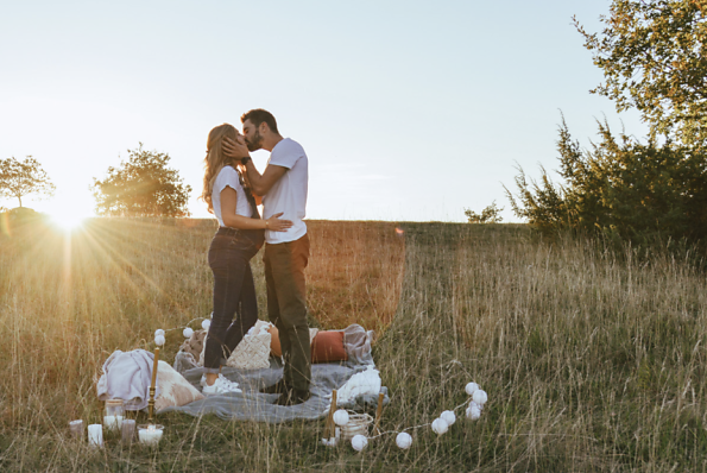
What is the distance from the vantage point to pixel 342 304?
31.4 ft

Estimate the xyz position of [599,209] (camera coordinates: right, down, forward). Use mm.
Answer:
(5932, -666, 15989)

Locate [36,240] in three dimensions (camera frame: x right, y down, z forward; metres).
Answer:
(-8.53, 0.11, 15.29)

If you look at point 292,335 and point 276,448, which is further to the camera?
point 292,335

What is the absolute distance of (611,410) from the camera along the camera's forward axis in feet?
17.9

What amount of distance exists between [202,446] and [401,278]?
720cm

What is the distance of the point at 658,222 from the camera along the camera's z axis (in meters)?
13.6

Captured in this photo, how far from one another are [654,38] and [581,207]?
505 cm

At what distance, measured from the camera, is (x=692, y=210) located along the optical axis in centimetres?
1401

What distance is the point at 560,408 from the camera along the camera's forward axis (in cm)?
534

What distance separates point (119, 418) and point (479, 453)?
269 centimetres

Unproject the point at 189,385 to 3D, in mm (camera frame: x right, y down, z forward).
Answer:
(-1519, 1368, 5424)

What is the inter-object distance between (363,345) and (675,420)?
3.09 metres

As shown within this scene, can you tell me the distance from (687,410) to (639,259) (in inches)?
345

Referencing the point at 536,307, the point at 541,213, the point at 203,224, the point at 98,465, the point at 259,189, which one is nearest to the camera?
the point at 98,465

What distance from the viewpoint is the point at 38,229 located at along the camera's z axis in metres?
17.8

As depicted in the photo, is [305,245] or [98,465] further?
[305,245]

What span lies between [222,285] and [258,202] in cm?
98

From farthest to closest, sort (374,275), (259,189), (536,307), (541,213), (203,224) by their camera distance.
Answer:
(203,224) > (541,213) > (374,275) > (536,307) > (259,189)

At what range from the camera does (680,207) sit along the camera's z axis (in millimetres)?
13626

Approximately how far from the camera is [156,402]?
5023 mm

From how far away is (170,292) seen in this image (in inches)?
369
